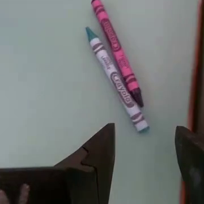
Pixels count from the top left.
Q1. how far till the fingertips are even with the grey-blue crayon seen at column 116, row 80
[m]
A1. 0.038 m

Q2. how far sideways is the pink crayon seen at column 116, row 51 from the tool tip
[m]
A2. left: 0.020 m

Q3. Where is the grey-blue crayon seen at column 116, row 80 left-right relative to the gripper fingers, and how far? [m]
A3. left: 0.019 m

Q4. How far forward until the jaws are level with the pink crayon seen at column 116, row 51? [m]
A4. 0.050 m

